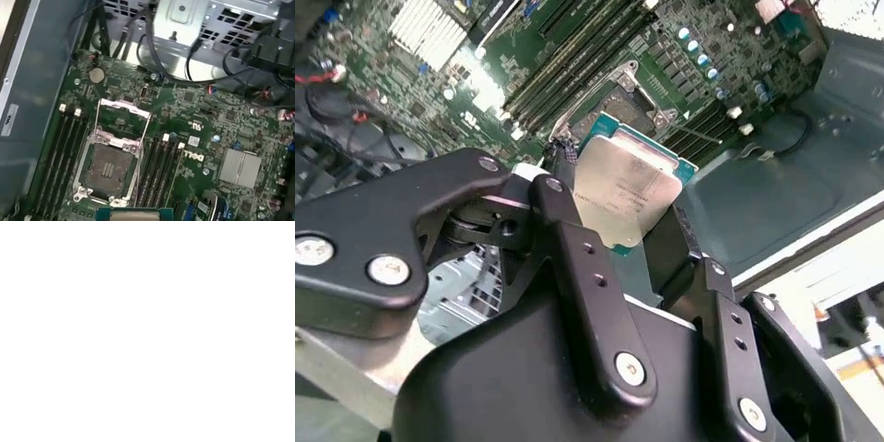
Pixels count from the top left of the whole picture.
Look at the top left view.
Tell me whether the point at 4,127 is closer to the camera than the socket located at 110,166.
Yes
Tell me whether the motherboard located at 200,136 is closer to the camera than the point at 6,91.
No
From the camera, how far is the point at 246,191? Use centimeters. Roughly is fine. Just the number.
35
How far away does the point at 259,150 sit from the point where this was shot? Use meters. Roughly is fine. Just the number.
0.35
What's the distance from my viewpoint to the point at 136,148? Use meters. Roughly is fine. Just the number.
0.34
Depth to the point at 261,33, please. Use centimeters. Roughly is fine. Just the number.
31
